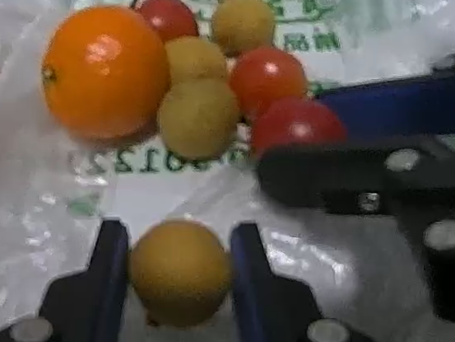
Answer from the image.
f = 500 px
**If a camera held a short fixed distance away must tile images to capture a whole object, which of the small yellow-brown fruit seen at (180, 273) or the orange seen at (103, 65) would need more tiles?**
the orange

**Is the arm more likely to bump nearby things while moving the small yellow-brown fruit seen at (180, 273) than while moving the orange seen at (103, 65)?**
no

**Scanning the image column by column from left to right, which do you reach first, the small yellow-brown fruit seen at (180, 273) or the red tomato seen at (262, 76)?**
the small yellow-brown fruit

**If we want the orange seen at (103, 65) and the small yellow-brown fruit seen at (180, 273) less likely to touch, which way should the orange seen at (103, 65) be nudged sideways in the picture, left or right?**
left

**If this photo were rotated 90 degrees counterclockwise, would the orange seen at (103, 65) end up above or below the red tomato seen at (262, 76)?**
below

